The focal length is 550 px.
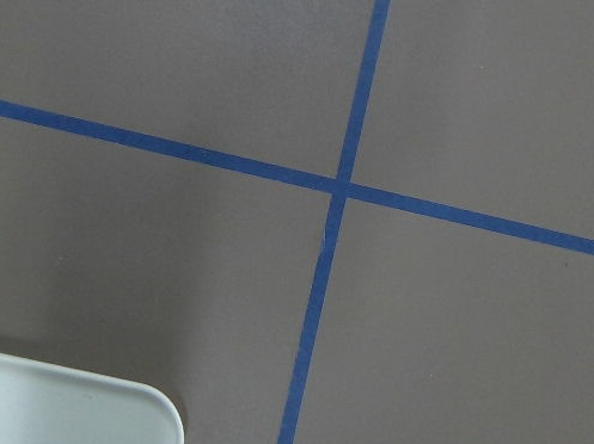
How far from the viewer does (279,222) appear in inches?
14.42

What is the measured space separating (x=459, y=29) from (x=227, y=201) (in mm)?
200

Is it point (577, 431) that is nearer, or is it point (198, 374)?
point (198, 374)

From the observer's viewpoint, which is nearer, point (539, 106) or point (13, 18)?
point (13, 18)

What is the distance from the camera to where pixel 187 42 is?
362 mm

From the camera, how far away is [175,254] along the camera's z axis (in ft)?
1.178

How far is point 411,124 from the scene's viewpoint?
377 mm

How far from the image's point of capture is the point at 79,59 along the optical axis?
1.165 feet

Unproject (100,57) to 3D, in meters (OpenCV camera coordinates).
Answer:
(-0.128, -0.108, 0.356)

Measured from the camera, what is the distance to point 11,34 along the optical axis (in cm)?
35.1

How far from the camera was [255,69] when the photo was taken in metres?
0.367

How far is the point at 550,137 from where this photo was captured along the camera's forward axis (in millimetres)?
386

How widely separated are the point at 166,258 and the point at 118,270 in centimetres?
3.1

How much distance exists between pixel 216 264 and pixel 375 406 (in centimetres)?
14.1

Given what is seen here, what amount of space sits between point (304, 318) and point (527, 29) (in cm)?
25.5

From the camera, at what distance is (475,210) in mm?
380

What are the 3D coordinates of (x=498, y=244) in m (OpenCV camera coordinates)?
(0.138, 0.015, 0.381)

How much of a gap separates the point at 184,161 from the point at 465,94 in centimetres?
19.7

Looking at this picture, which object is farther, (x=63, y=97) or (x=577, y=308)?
(x=577, y=308)

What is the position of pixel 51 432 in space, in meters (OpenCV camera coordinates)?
(-0.153, 0.132, 0.345)

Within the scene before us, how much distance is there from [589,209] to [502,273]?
0.078m
